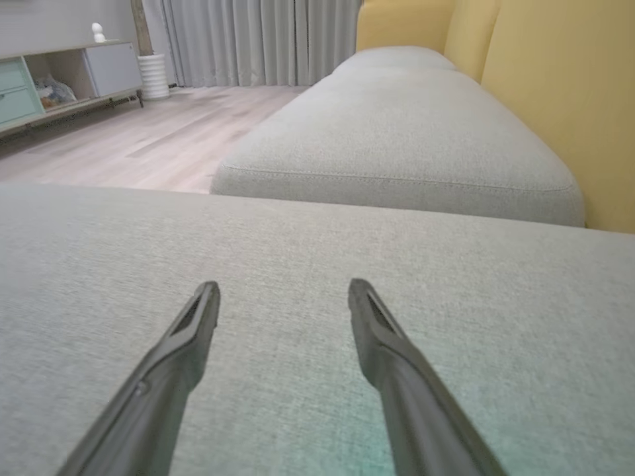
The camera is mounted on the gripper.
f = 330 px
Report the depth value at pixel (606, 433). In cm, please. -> 12.6 cm
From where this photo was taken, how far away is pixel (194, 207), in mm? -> 298 mm
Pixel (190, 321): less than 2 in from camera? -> no
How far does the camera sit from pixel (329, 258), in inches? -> 8.7 in
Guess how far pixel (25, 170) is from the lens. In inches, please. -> 58.9 in
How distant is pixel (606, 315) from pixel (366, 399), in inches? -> 5.8 in
